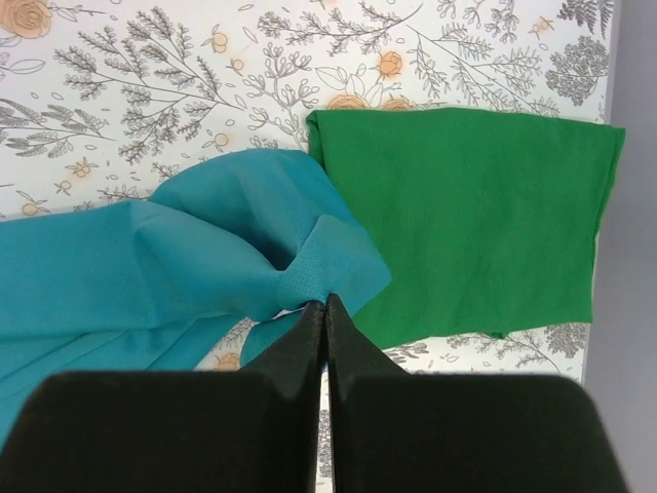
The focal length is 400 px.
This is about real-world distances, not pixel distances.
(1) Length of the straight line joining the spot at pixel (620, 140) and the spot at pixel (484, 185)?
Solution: Roughly 0.128 m.
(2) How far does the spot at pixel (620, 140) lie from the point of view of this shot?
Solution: Roughly 0.337 m.
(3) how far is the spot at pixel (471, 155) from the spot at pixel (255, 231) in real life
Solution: Roughly 0.197 m.
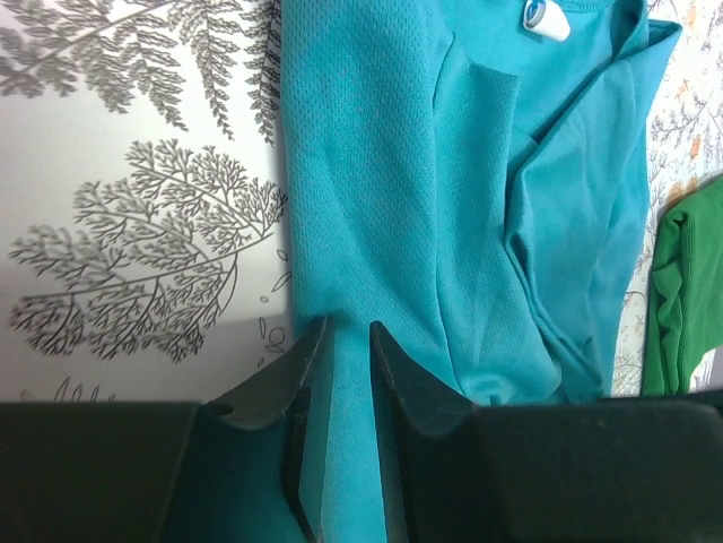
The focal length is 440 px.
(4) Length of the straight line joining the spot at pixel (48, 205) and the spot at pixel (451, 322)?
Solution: Roughly 0.139 m.
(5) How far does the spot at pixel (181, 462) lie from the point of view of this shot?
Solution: Roughly 0.031 m.
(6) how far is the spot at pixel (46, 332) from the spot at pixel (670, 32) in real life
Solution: Roughly 0.327 m.
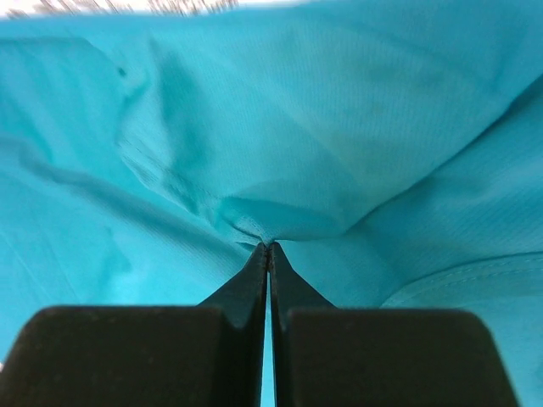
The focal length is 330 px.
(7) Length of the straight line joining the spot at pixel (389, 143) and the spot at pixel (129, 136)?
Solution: Roughly 0.137 m.
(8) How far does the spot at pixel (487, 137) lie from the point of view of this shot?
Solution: Roughly 0.127 m.
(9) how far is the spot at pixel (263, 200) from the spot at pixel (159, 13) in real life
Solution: Roughly 0.105 m.
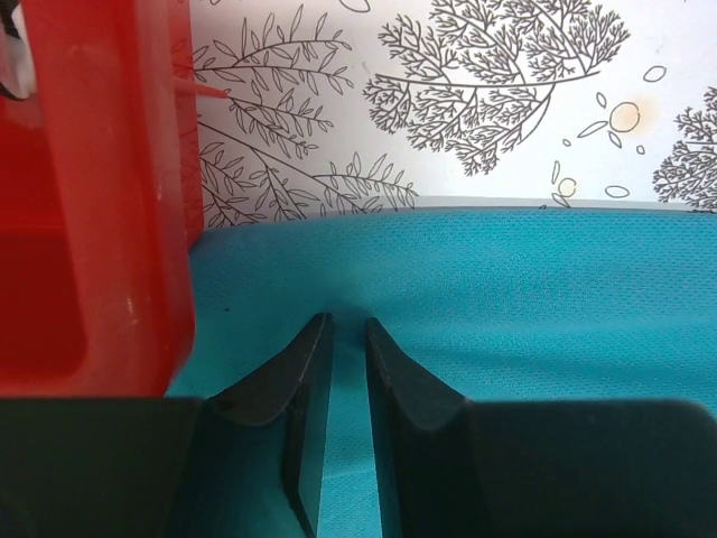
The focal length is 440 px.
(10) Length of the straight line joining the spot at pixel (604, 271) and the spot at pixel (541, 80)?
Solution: Roughly 0.066 m.
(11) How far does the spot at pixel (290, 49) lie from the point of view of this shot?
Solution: Roughly 0.125 m.
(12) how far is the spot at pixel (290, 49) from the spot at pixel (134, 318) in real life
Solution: Roughly 0.094 m.
